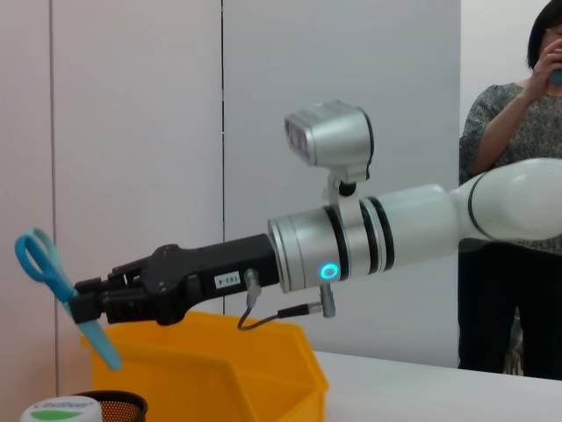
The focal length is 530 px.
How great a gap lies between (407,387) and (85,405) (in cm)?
58.2

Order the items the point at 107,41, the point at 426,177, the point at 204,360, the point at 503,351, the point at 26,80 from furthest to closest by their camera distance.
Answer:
the point at 503,351, the point at 426,177, the point at 107,41, the point at 26,80, the point at 204,360

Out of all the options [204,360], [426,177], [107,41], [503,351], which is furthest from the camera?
[503,351]

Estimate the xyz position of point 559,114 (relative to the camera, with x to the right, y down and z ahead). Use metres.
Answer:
(0.613, -0.213, 1.164)

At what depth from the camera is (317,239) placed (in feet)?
1.360

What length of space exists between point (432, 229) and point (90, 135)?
1.406ft

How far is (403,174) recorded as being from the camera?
870mm

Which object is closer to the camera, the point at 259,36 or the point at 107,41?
the point at 107,41

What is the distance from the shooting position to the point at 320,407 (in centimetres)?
55.6

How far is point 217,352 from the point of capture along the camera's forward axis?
24.35 inches

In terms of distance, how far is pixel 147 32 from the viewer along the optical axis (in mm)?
759

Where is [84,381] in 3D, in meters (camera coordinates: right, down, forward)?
(-0.226, 0.201, 0.642)

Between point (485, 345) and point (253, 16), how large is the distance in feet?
2.917

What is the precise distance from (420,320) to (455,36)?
0.453m

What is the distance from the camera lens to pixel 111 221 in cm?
68.4

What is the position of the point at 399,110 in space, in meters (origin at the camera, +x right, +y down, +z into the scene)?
(0.201, -0.167, 0.871)

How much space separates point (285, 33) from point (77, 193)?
485 mm

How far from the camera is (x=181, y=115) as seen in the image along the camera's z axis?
840 mm

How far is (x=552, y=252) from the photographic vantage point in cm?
118.2

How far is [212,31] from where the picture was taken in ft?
3.077

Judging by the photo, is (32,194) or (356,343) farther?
(356,343)

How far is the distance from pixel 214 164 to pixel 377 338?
0.406m

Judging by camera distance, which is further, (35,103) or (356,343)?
(356,343)
